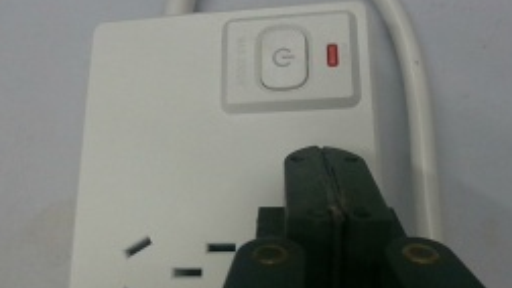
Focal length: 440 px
Prompt: In a horizontally mirrored copy of this shot, the red indicator sits on which side of the power strip, right or left?
Response: left

Prompt: If the arm must stay on the far side of the red indicator from the power strip, which side of the red indicator should it be on, left or right?
Response: right

Prompt: Suppose the image is rotated 180 degrees. Which of the power strip or the red indicator would end up nearer the top edge?
Response: the power strip

